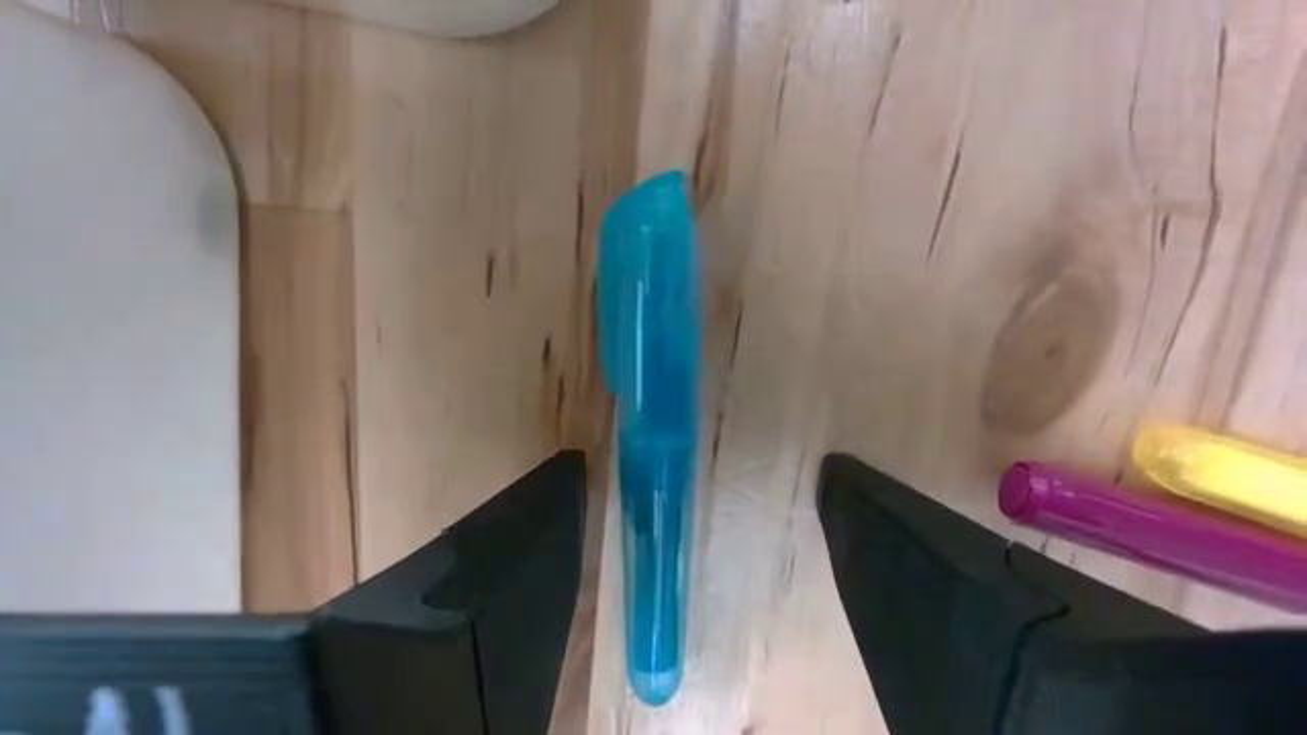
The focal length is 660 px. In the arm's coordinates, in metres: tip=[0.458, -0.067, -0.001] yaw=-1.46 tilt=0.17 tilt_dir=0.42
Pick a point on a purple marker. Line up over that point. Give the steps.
Purple marker: at (1134, 531)
Spot straight below the gripper: (720, 489)
Gap right in the image: about 0.053 m
Gap up in the image: about 0.002 m
Image right, in the arm's axes = (cos(yaw), sin(yaw)) = (cos(-1.46), sin(-1.46)) = (0.111, -0.994)
Image up, in the arm's axes = (-sin(yaw), cos(yaw)) = (0.994, 0.111)
Move = gap right * image right + gap up * image up = 0.053 * (0.111, -0.994) + 0.002 * (0.994, 0.111) = (0.008, -0.052) m
Target = tip + move = (0.458, -0.067) + (0.008, -0.052) = (0.466, -0.119) m
Length of the move = sqrt(0.008^2 + (-0.052)^2) = 0.053 m
Lined up before the move (within 0.02 m)? 0.053 >= 0.02, so no
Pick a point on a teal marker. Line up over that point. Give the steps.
Teal marker: at (648, 439)
Spot straight below the gripper: (720, 489)
Gap right in the image: about -0.010 m
Gap up in the image: about 0.014 m
Image right, in the arm's axes = (cos(yaw), sin(yaw)) = (cos(-1.46), sin(-1.46)) = (0.111, -0.994)
Image up, in the arm's axes = (-sin(yaw), cos(yaw)) = (0.994, 0.111)
Move = gap right * image right + gap up * image up = -0.010 * (0.111, -0.994) + 0.014 * (0.994, 0.111) = (0.013, 0.011) m
Target = tip + move = (0.458, -0.067) + (0.013, 0.011) = (0.471, -0.056) m
Length of the move = sqrt(0.013^2 + 0.011^2) = 0.017 m
Lined up before the move (within 0.02 m)? 0.017 < 0.02, so yes
